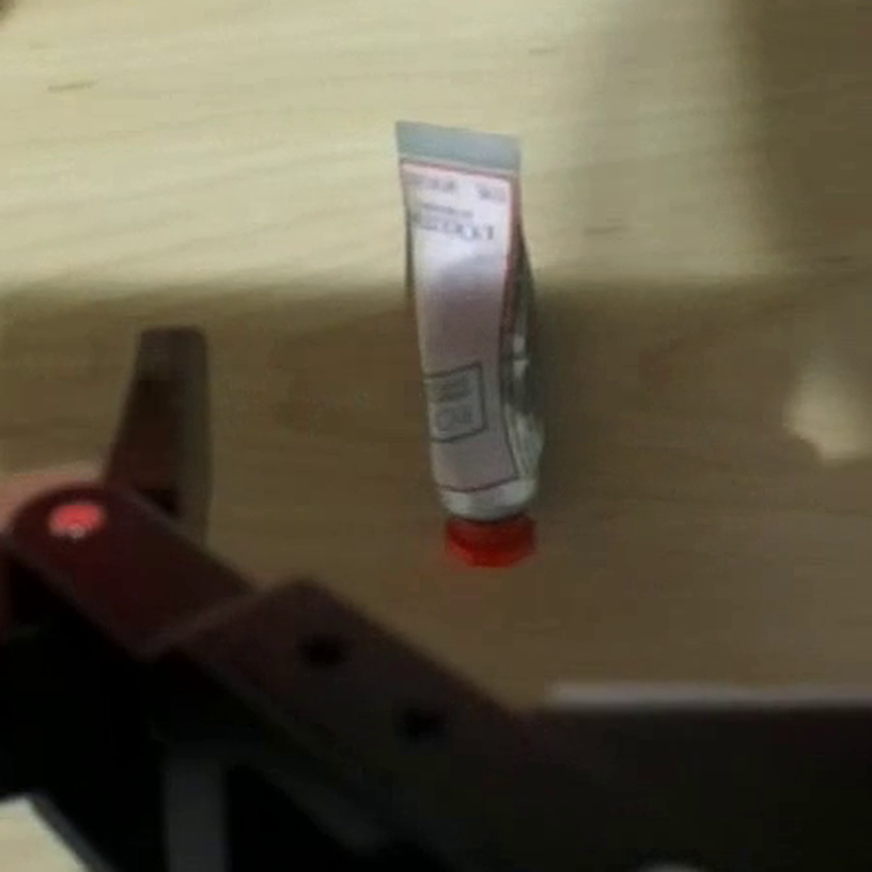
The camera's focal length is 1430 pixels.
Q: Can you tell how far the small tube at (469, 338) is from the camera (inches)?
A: About 9.6in from the camera.
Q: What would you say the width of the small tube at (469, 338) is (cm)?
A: Maybe 2.1cm.
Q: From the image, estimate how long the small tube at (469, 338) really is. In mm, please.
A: Probably 82mm.
